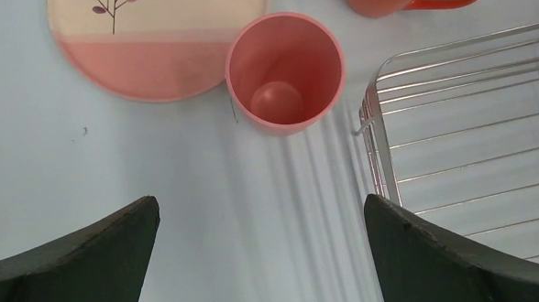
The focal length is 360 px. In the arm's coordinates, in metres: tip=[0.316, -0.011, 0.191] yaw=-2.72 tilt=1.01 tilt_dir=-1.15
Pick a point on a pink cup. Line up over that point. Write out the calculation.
Pink cup: at (284, 72)
Spot straight below the gripper: (262, 205)
Error right in the image ≈ 0.020 m
Error up in the image ≈ 0.117 m
Image right, in the arm's axes = (cos(yaw), sin(yaw)) = (cos(-2.72), sin(-2.72)) = (-0.912, -0.409)
Image up, in the arm's axes = (-sin(yaw), cos(yaw)) = (0.409, -0.912)
Move = error right × image right + error up × image up = 0.020 × (-0.912, -0.409) + 0.117 × (0.409, -0.912) = (0.030, -0.115) m
New position = tip + move = (0.316, -0.011) + (0.030, -0.115) = (0.346, -0.126) m
Length of the move = √(0.030² + (-0.115)²) = 0.119 m
Lined up before the move (within 0.02 m)? 0.119 ≥ 0.02, so no
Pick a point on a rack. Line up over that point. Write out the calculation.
Rack: at (463, 123)
Spot straight below the gripper: (262, 205)
Error right in the image ≈ 0.191 m
Error up in the image ≈ 0.077 m
Image right, in the arm's axes = (cos(yaw), sin(yaw)) = (cos(-2.72), sin(-2.72)) = (-0.912, -0.409)
Image up, in the arm's axes = (-sin(yaw), cos(yaw)) = (0.409, -0.912)
Move = error right × image right + error up × image up = 0.191 × (-0.912, -0.409) + 0.077 × (0.409, -0.912) = (-0.143, -0.148) m
New position = tip + move = (0.316, -0.011) + (-0.143, -0.148) = (0.173, -0.159) m
Length of the move = √((-0.143)² + (-0.148)²) = 0.206 m
Lined up before the move (within 0.02 m)? 0.206 ≥ 0.02, so no
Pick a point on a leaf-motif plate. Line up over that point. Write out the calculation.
Leaf-motif plate: at (155, 13)
Spot straight below the gripper: (262, 205)
Error right in the image ≈ -0.101 m
Error up in the image ≈ 0.181 m
Image right, in the arm's axes = (cos(yaw), sin(yaw)) = (cos(-2.72), sin(-2.72)) = (-0.912, -0.409)
Image up, in the arm's axes = (-sin(yaw), cos(yaw)) = (0.409, -0.912)
Move = error right × image right + error up × image up = -0.101 × (-0.912, -0.409) + 0.181 × (0.409, -0.912) = (0.166, -0.124) m
New position = tip + move = (0.316, -0.011) + (0.166, -0.124) = (0.482, -0.135) m
Length of the move = √(0.166² + (-0.124)²) = 0.207 m
Lined up before the move (within 0.02 m)? 0.207 ≥ 0.02, so no
